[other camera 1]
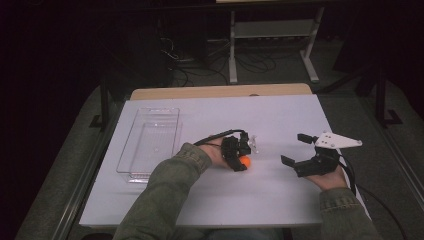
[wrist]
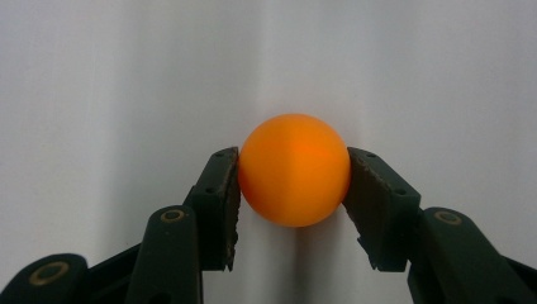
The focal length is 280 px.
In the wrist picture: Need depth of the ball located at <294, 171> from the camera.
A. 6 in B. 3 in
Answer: B
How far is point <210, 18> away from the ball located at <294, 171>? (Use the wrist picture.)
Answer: 4 in.
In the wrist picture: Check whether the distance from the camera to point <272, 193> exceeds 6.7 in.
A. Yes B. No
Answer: B
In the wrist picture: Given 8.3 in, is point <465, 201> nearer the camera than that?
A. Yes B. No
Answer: A
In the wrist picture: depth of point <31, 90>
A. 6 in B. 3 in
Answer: A
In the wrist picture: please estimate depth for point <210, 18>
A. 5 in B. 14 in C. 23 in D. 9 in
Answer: A
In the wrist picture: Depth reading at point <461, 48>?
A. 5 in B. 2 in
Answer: A
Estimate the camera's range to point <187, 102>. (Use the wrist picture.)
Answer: 5 in.
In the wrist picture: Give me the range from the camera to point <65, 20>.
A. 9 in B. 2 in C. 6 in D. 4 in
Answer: C
